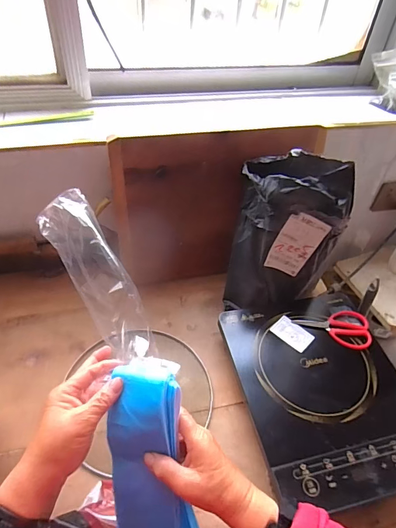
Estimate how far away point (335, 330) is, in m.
0.69
